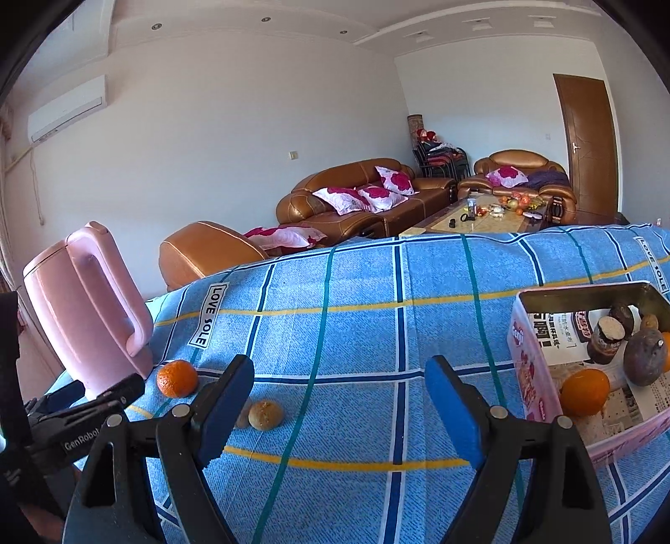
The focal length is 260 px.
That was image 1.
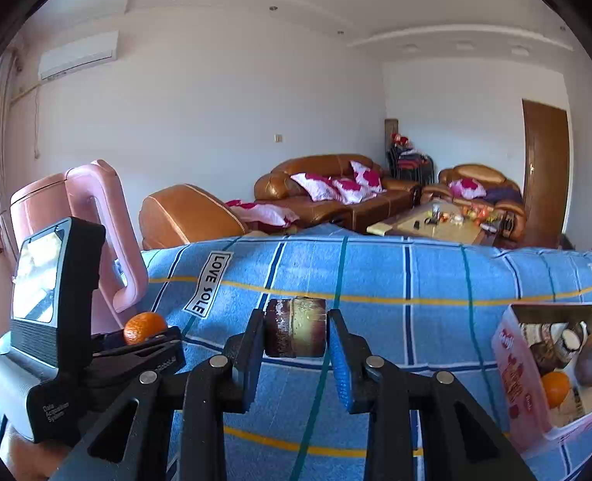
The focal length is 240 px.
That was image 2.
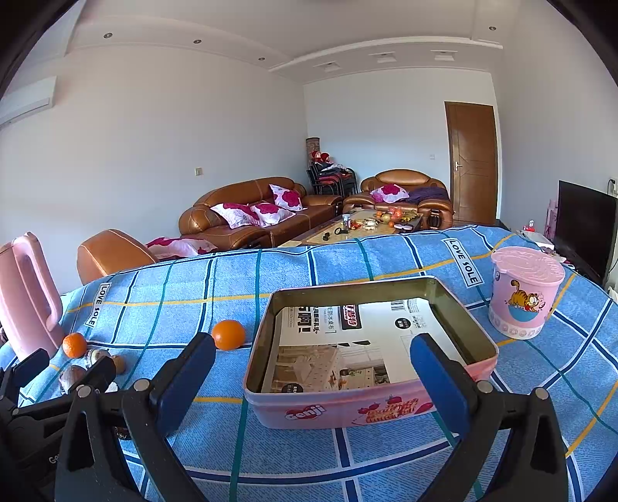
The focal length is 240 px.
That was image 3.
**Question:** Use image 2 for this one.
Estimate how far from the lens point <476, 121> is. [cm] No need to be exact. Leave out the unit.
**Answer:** 268

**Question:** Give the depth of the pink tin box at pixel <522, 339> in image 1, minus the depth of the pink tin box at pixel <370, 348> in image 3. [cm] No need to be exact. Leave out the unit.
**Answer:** -8

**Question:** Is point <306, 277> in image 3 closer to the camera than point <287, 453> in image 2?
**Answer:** no

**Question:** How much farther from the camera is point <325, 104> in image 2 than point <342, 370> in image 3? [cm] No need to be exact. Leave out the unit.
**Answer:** 267

